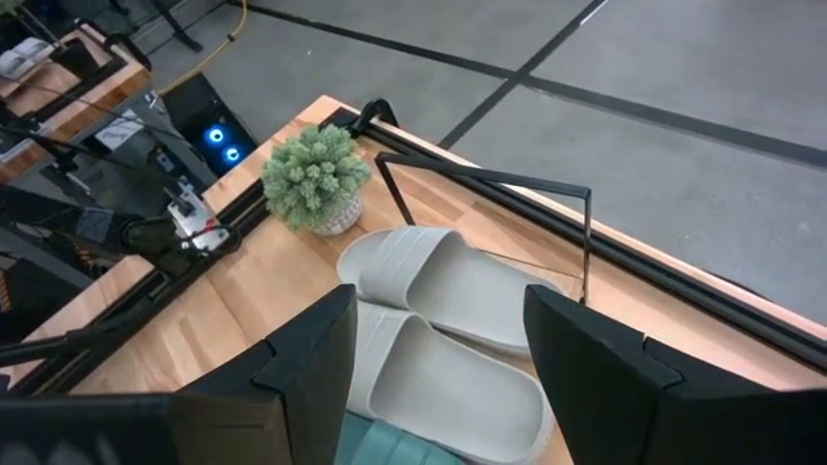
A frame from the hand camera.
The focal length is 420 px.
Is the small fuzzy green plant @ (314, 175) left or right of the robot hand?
left
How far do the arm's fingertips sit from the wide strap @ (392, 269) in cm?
about 31.0 centimeters
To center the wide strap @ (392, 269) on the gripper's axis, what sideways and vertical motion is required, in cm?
left: 3.0 centimeters, down: 12.7 centimeters
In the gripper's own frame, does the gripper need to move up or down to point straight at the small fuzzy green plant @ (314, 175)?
down
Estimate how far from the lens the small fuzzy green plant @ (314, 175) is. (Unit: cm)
about 52.8 centimeters
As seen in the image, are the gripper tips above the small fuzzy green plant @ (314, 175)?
no
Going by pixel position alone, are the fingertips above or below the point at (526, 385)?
above
